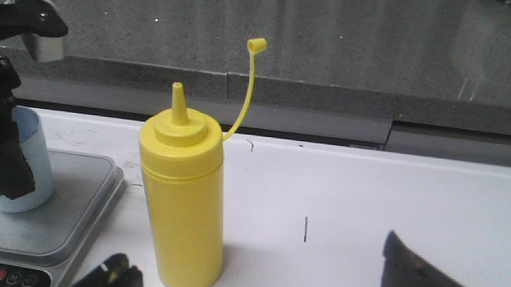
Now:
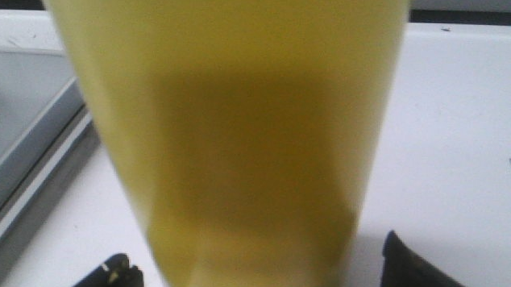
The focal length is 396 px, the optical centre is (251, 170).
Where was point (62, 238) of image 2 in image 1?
[107, 244]
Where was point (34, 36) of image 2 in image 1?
[73, 131]
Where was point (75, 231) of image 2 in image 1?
[112, 242]
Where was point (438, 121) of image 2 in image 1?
[284, 196]
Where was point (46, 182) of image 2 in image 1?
[99, 219]
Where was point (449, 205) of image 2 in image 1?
[275, 235]
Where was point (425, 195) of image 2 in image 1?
[267, 231]
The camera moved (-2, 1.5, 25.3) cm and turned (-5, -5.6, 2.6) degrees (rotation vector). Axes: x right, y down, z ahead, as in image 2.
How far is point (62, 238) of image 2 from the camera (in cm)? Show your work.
Match in image 1: (107, 244)
Lens distortion: small
Without the rotation = (107, 244) rotated by (5, 5.6, -2.6) degrees = (154, 212)
Disparity in x = 154 - 62 = 92 px
Pixels from centre = 154 - 251 = -97 px
Depth = (focal length * move right - pixels from centre * move ahead) / disparity = (396 * (-2) - (-97) * 25.3) / 92 = (-792 - (-2454.1)) / 92 = 1662.1 / 92 = 18.1 cm
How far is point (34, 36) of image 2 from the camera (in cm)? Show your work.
Match in image 1: (73, 131)
Lens distortion: small
Without the rotation = (73, 131) rotated by (5, 5.6, -2.6) degrees = (114, 105)
Disparity in x = 114 - 34 = 80 px
Pixels from centre = 114 - 251 = -137 px
Depth = (focal length * move right - pixels from centre * move ahead) / disparity = (396 * (-2) - (-137) * 25.3) / 80 = (-792 - (-3466.1)) / 80 = 2674.1 / 80 = 33.4 cm
